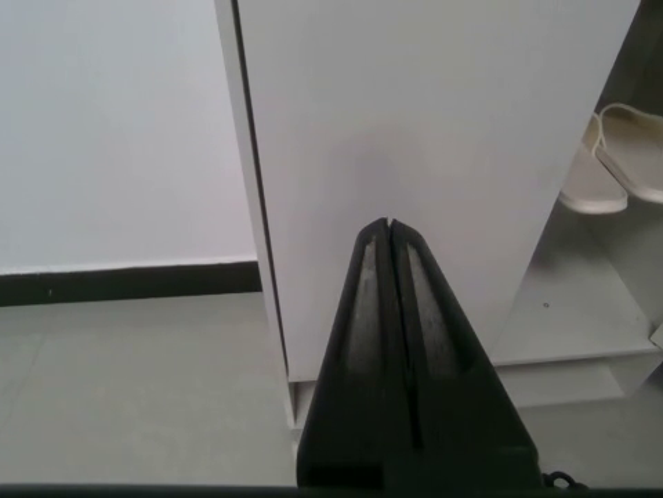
Estimate, in the real 3D scene, the distance from the point at <217, 361> to the point at <648, 116>. Give it in millimeters. Just the number.
618
What's the distance from my viewpoint to the point at <388, 36>, in millimeters? Just the number.
246
Report the point-to-point distance between the point at <388, 36> and the point at <478, 133>. Give it in millimeters. Just the number.
90
Looking at this photo, what's the depth of the point at <217, 361>, in millimeters? Just the number.
669
How far is the point at <497, 93> from me, looking through this camera, in millimeters? Just the number.
275
Please determine whether the point at <11, 334> is closer to the camera than the point at <17, 49>. (Y/N)
N
Is the point at <648, 116> farther from the camera than the point at <478, 133>? (Y/N)
Y
